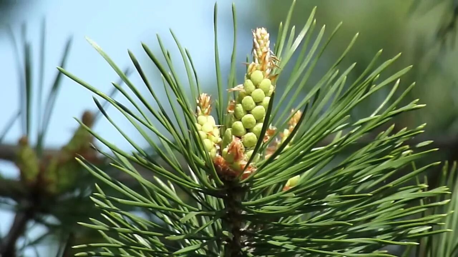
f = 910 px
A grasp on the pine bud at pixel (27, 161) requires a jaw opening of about 9 millimetres.
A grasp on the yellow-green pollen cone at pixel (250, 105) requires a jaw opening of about 9 millimetres.
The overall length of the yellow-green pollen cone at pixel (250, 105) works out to 35 millimetres.
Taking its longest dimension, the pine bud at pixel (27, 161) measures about 18 millimetres.
